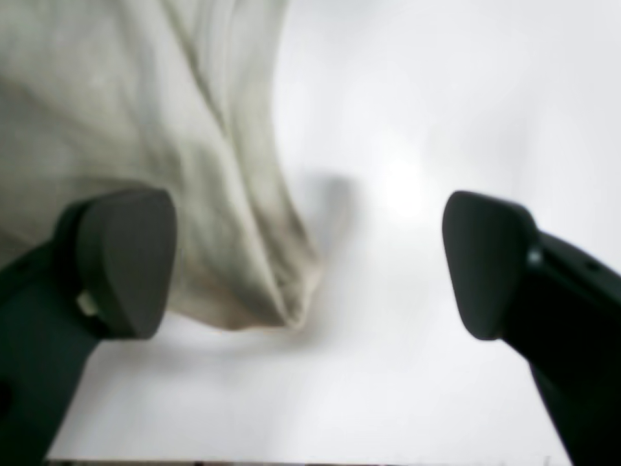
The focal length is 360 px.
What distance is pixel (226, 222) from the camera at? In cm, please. The camera is 14.6 centimetres from pixel (226, 222).
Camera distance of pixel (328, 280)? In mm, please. Its depth is about 164 millimetres.
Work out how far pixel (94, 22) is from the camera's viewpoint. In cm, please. I'd estimate 12.4 centimetres.
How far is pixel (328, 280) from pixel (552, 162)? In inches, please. Somewhere around 4.8 inches.
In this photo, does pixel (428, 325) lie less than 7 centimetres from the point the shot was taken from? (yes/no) No
